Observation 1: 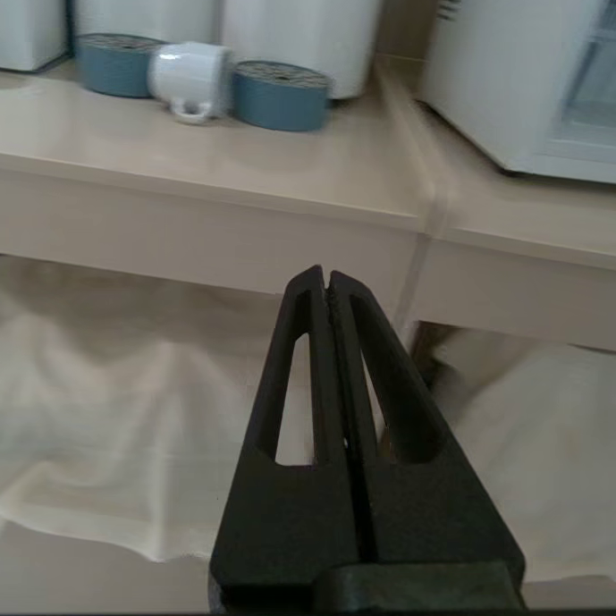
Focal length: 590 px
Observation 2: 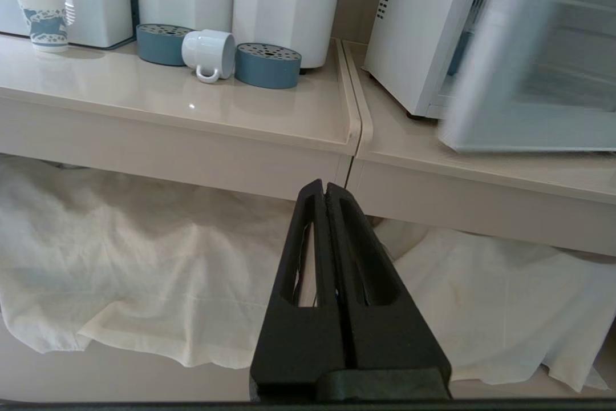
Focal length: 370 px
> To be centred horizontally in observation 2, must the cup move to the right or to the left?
Right
